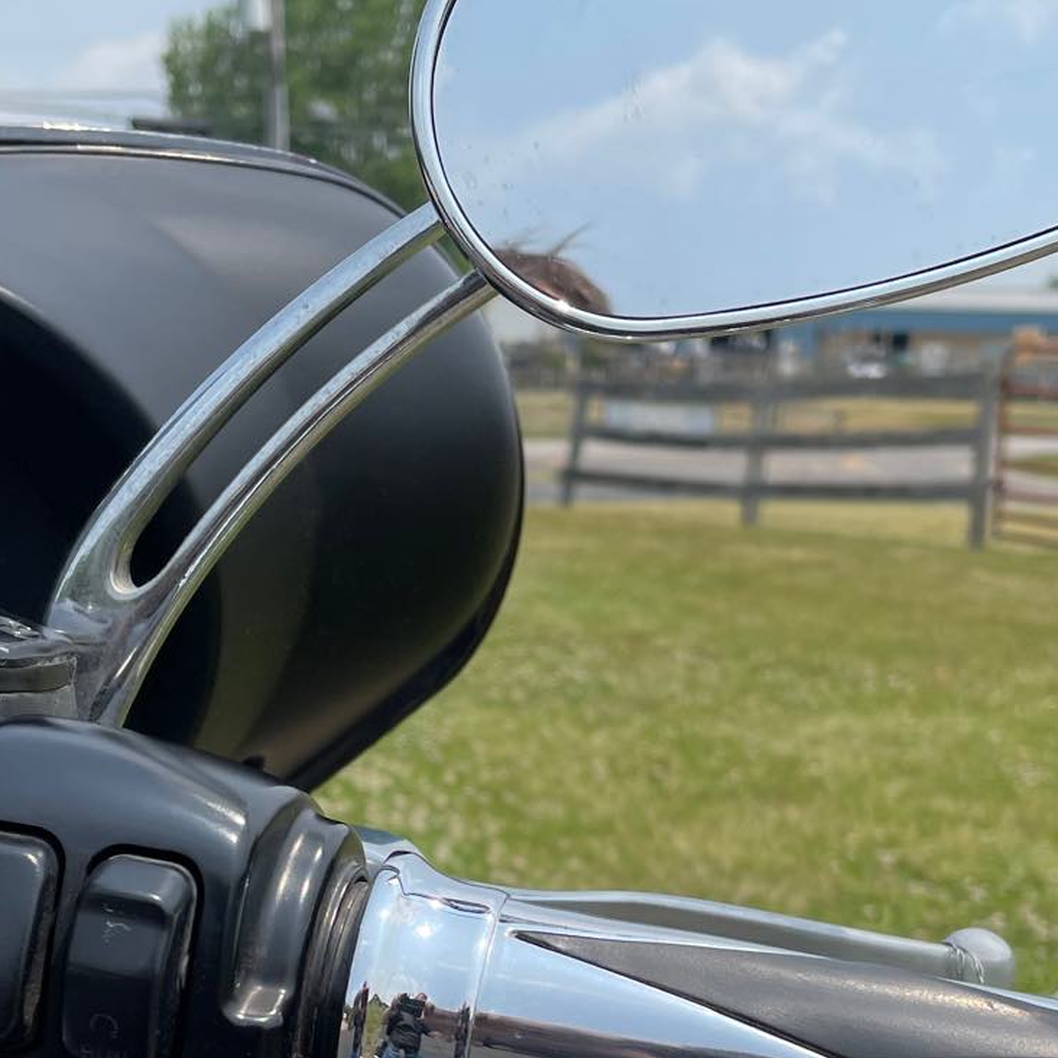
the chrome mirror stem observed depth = 0.359 metres
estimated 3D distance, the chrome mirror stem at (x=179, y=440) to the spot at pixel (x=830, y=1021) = 0.124 metres
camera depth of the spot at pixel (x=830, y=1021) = 0.310 metres
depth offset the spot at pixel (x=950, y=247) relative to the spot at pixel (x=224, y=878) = 0.064 metres
